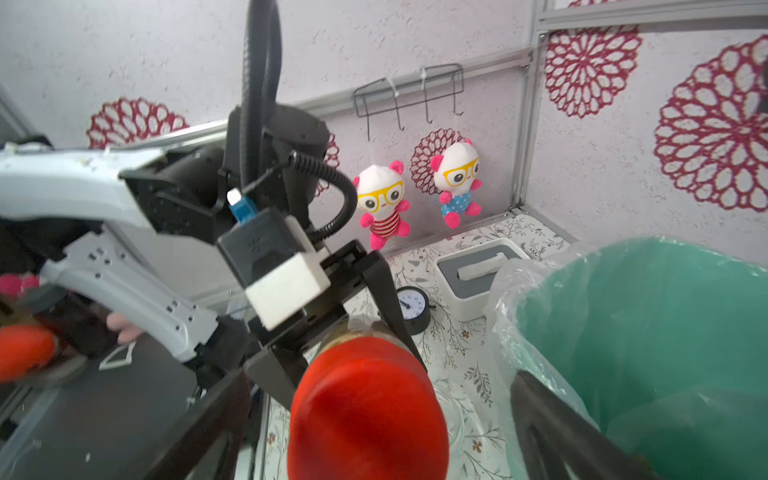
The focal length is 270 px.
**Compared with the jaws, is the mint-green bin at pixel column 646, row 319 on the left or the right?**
right

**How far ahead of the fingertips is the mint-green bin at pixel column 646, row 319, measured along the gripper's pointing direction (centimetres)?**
16.0

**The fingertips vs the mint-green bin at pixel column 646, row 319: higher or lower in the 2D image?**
lower

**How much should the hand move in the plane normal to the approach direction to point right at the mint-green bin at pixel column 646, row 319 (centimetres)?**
28.4 to the right / 11.6 down

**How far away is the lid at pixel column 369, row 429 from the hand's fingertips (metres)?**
0.012

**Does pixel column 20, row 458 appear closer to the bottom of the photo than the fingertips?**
yes

